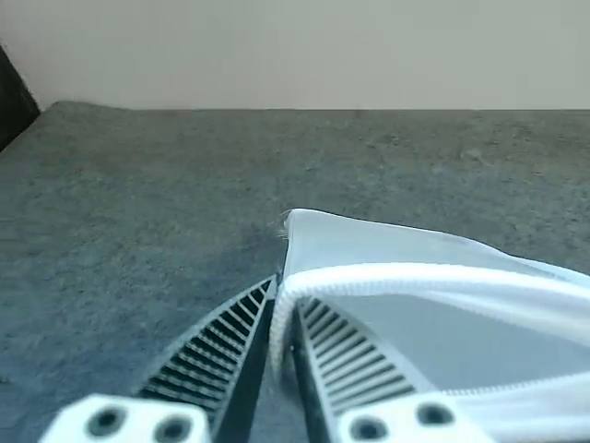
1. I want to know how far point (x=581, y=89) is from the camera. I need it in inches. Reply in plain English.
Point (x=581, y=89) lies at roughly 18.4 inches from the camera.
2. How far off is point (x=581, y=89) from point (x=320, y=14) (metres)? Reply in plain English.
Measured in 3D, the distance from point (x=320, y=14) to point (x=581, y=89) is 0.304 metres.
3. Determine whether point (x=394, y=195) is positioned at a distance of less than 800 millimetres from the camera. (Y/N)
Y
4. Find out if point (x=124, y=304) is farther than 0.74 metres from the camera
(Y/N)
N
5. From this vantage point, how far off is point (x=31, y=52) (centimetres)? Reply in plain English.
Seen from the camera, point (x=31, y=52) lies at a depth of 54.5 centimetres.
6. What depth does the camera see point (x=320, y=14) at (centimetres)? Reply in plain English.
Seen from the camera, point (x=320, y=14) lies at a depth of 45.1 centimetres.
